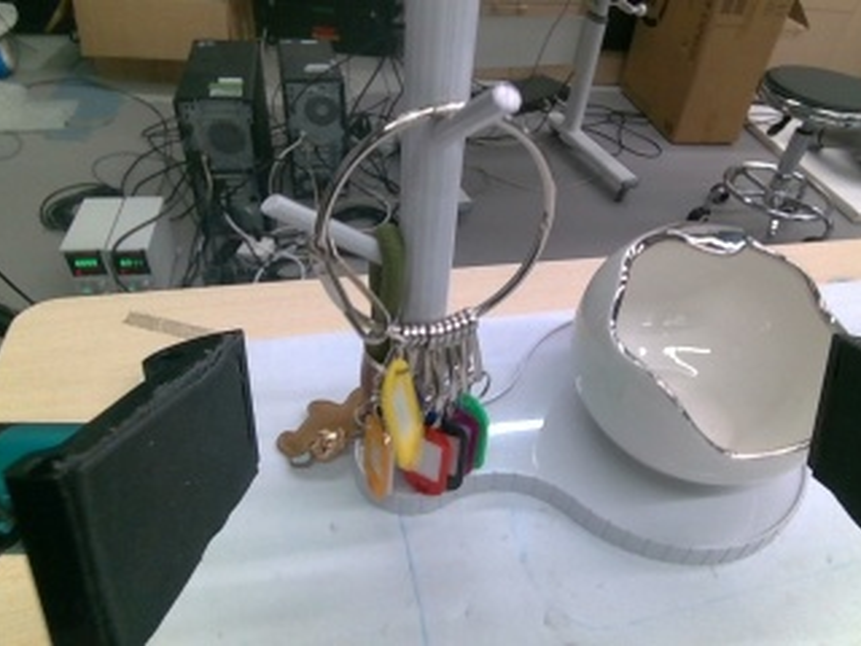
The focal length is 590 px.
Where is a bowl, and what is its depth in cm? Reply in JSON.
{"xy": [706, 327], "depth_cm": 33.8}
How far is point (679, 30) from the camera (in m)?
2.12
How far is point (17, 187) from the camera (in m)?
1.60
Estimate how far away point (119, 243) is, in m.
1.19
